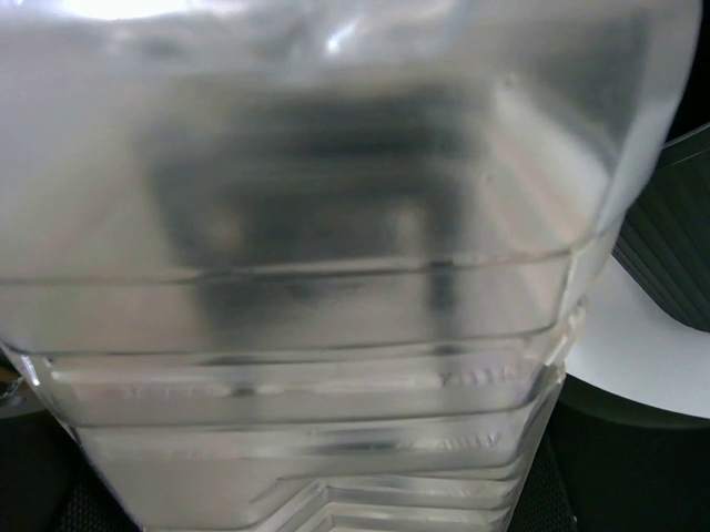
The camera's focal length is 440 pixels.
(1) How much distance separates the camera from the spot at (673,358)?
[A] 45.0 cm [B] 21.3 cm
Solution: [A]
(2) By how much does the camera's distance to the spot at (637,299) exceed its distance to the spot at (660,296)?
[A] 2.0 cm [B] 4.0 cm [C] 7.9 cm
Solution: [C]
(3) Quick one: depth of the spot at (637,221)?
[A] 16.4 cm [B] 34.0 cm
Solution: [B]
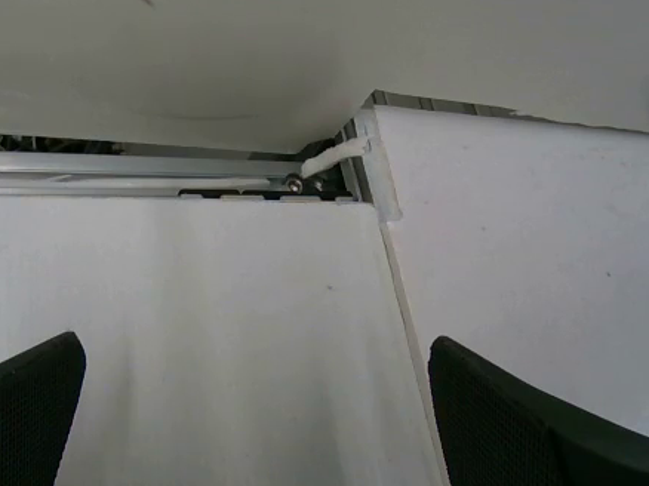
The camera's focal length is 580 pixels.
(4) How much distance separates the camera from the spot at (48,428)?
[A] 12.1 cm [B] 25.2 cm
Solution: [A]
(5) By how much does the camera's distance to the spot at (477,20) exceed its distance to the spot at (58,214)?
[A] 3.0 cm [B] 5.9 cm [C] 4.2 cm
Solution: [B]
(6) Quick one: depth of the spot at (510,292)?
[A] 61.7 cm [B] 29.1 cm
Solution: [B]
